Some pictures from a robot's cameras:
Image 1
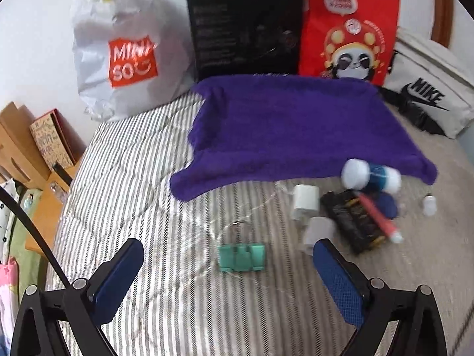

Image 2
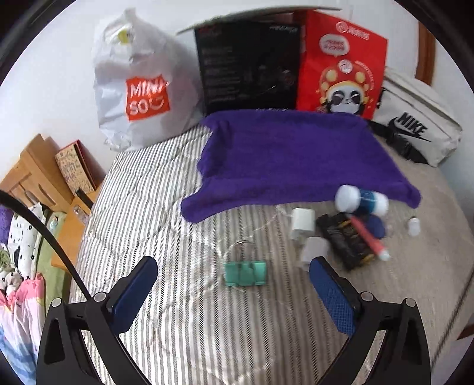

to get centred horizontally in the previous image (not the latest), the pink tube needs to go left.
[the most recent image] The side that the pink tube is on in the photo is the right.
